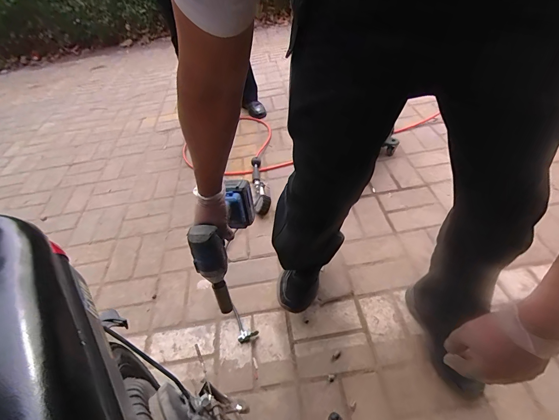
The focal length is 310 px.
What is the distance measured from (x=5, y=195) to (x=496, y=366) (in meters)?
1.755

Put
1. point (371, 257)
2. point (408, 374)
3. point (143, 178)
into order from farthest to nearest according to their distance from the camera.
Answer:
point (143, 178) > point (371, 257) > point (408, 374)

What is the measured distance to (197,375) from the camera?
79.5 cm

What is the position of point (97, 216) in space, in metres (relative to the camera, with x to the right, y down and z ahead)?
(-0.713, 0.024, 1.220)

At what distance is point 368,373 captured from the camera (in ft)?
2.425

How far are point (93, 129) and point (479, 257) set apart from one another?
182.0cm

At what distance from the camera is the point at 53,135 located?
5.431 feet

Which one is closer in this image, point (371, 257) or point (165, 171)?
point (371, 257)

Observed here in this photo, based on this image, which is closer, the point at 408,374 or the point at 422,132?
the point at 408,374

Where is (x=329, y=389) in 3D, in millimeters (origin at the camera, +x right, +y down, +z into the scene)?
(117, 418, 726)

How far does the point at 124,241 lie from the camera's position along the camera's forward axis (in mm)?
1115

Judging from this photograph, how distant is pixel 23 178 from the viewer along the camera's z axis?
1404 mm

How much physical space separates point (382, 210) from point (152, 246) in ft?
2.665

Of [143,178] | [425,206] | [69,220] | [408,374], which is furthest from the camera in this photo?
[143,178]

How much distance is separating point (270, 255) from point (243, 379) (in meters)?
0.375

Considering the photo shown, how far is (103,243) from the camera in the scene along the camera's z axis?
112.3 cm

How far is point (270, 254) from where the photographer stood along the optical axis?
1.026m

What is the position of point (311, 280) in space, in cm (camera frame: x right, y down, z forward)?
(8.3, 18.0, 79.7)

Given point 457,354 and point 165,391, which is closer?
point 457,354

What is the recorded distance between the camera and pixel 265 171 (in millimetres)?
1319

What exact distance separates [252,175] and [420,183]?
658 millimetres

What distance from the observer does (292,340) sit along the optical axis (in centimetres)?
81.4

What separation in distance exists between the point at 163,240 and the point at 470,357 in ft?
3.176
